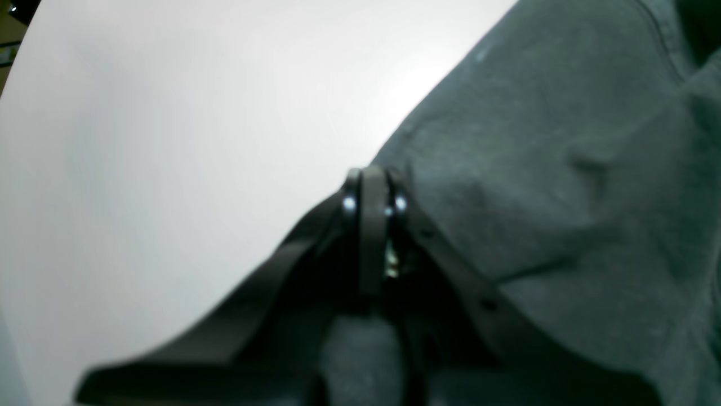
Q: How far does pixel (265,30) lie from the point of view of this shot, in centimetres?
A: 14.2 cm
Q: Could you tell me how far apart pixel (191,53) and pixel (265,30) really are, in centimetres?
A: 4.0 cm
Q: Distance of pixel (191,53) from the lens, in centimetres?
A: 14.8 cm
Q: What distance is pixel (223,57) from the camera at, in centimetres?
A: 14.4 cm
